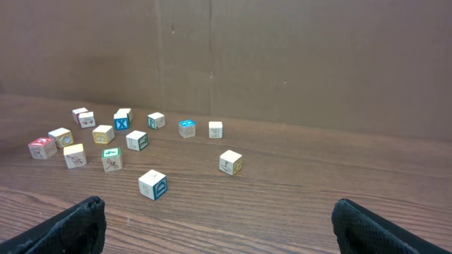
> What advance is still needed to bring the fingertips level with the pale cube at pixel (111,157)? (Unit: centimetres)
26.9 cm forward.
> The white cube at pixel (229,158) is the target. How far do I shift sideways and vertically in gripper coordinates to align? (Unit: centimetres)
Shift 0.9 cm to the right and 15.0 cm down.
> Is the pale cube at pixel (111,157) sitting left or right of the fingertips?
Left, no doubt.
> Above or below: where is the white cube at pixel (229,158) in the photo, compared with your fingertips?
The white cube at pixel (229,158) appears above the fingertips in the photo.
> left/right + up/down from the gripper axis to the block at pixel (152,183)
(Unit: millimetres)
In gripper coordinates, pointing the fingers straight at the block at pixel (152,183) calls for a shift of 107 mm to the left and 148 mm down.
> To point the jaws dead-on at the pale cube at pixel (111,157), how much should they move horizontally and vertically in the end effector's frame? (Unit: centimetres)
The alignment correction needed for the pale cube at pixel (111,157) in the end effector's frame is 19.9 cm to the left and 14.6 cm down.
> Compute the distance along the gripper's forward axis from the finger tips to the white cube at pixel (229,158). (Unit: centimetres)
Roughly 27.4 cm.
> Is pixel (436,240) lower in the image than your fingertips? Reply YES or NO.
YES.
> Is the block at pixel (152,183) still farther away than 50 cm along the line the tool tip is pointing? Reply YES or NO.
NO
